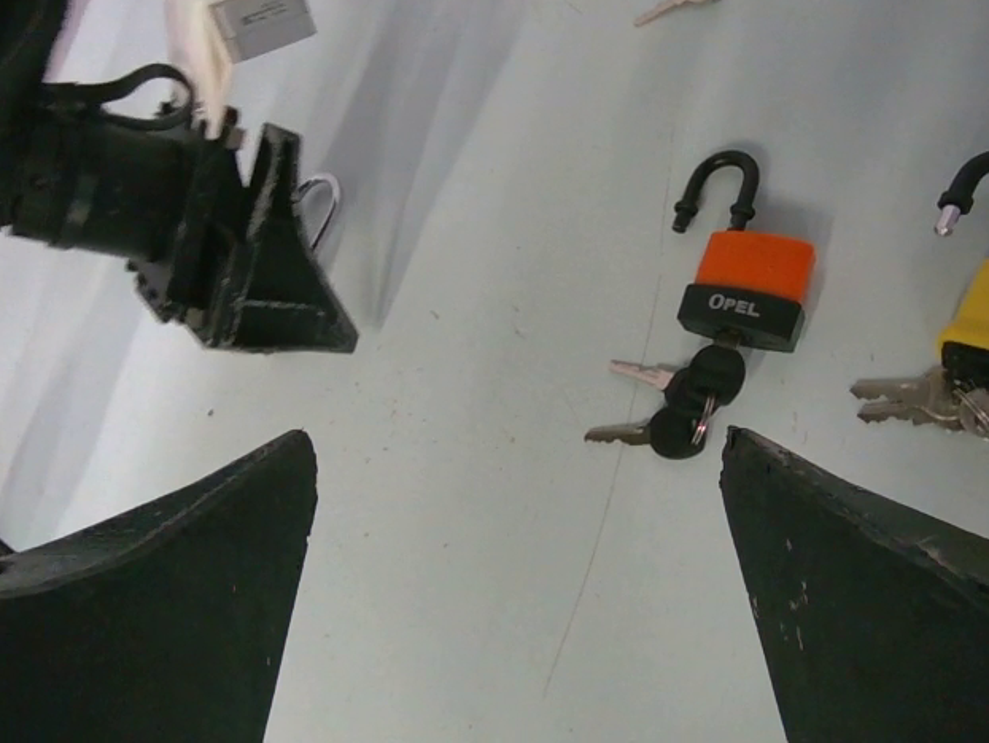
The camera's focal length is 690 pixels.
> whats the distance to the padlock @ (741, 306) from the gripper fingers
About 14.6 cm from the padlock @ (741, 306).
